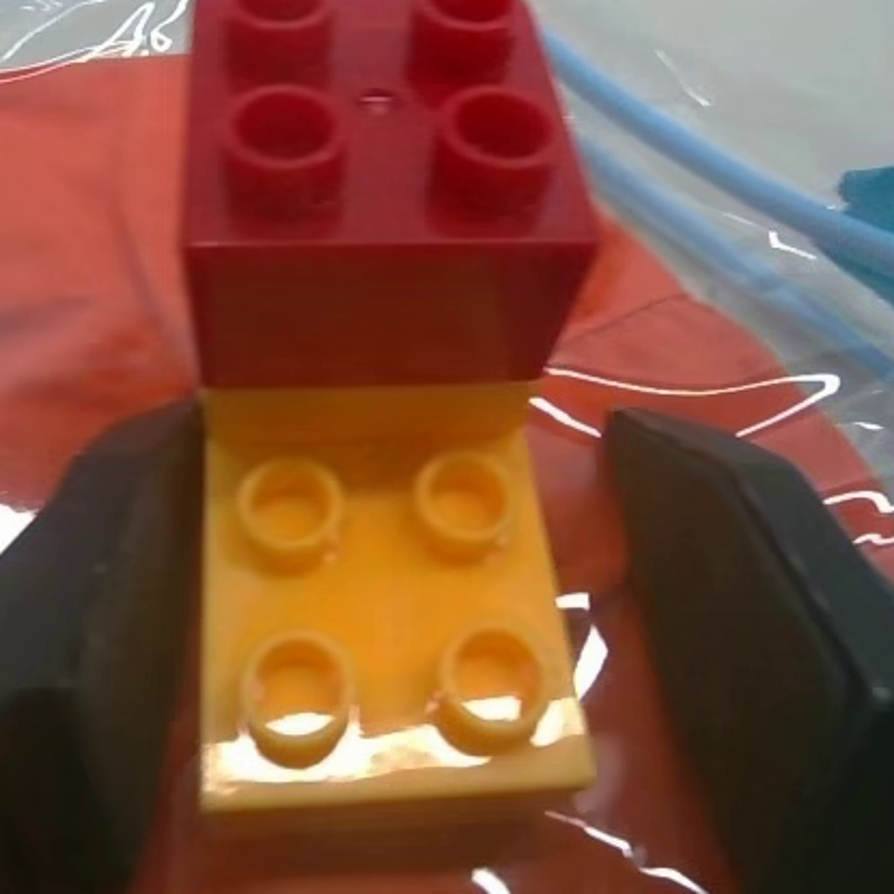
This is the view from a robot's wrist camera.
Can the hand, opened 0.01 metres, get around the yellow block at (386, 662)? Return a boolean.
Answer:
false
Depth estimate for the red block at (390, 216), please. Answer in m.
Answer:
Depth: 0.071 metres.
